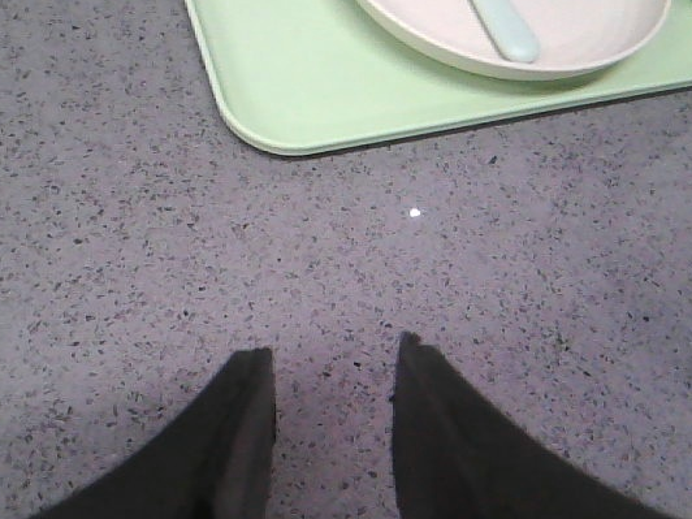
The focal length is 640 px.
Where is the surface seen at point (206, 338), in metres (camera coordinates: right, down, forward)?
(-0.055, 0.031, 0.250)

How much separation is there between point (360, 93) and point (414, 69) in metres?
0.035

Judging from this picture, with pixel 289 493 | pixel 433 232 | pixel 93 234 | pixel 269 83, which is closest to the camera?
pixel 289 493

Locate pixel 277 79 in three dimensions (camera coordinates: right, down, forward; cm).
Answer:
(-3.4, -8.9, 31.2)

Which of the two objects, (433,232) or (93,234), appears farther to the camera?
(433,232)

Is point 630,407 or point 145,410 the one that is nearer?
point 145,410

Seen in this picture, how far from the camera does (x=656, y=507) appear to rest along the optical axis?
0.250 metres

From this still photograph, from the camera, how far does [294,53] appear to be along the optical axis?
1.055ft

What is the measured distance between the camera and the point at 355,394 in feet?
0.820

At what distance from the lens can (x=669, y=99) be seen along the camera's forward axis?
355 mm

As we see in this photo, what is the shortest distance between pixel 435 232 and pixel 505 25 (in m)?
0.130

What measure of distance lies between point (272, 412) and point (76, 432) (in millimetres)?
140

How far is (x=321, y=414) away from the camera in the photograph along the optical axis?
244 mm

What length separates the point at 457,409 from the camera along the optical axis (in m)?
0.091

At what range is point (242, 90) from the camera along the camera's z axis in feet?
1.003

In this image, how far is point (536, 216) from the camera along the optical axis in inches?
11.95

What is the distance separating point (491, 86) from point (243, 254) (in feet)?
0.528

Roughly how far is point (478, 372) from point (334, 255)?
0.077 m

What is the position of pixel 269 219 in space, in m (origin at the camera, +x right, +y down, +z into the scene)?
(-0.033, -0.018, 0.278)

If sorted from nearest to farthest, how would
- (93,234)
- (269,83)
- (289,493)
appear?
1. (289,493)
2. (93,234)
3. (269,83)

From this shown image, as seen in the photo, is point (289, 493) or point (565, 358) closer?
point (289, 493)

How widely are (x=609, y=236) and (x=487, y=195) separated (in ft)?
0.198

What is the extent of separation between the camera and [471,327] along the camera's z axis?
271mm
